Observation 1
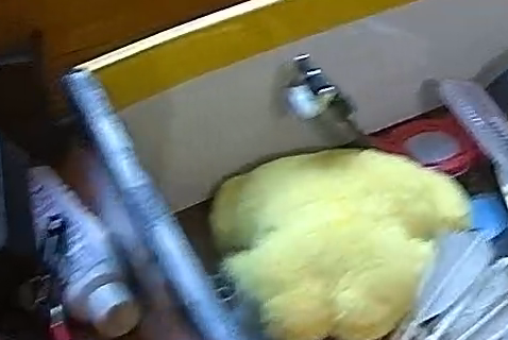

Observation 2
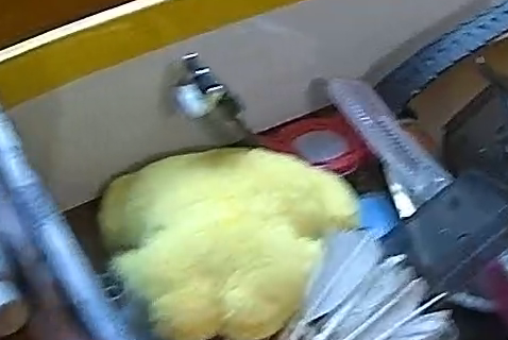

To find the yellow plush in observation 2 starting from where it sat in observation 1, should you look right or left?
left
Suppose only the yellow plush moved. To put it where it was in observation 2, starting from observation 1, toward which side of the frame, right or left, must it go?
left
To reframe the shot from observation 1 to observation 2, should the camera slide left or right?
right
